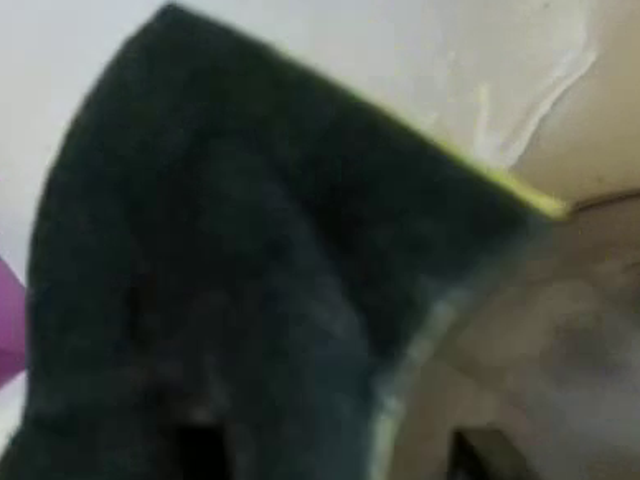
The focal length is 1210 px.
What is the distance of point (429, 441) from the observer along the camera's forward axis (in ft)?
0.978

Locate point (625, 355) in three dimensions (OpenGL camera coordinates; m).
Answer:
(0.065, -0.026, -0.278)

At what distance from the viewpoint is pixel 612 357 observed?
10.97 inches

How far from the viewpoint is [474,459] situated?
0.560ft

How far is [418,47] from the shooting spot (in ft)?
1.099

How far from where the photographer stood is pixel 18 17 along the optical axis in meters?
0.300

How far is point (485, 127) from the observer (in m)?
0.345

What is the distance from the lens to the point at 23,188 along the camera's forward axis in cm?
30.8

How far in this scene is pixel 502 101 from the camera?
345mm

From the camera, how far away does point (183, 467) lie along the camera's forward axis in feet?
0.494

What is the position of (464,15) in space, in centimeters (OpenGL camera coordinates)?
(3.6, 5.8, -33.7)
